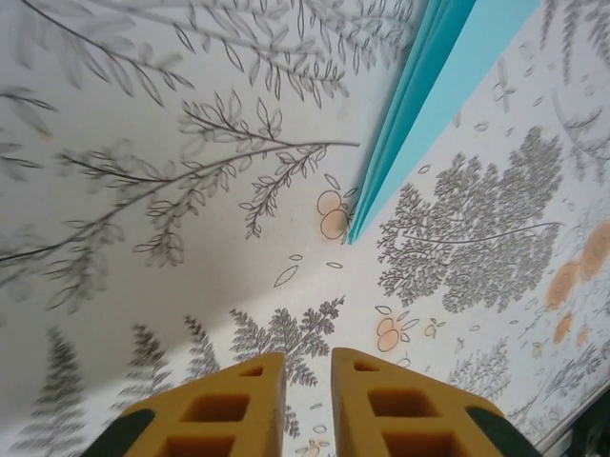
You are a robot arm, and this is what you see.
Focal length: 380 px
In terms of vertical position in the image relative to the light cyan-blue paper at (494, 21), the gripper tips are further down.
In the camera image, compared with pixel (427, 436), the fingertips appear higher.
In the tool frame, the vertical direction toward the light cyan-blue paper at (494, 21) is up.
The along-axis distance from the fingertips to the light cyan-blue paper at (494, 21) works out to 7.8 centimeters.
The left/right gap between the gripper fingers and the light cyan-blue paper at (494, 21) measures 6.4 centimeters right.
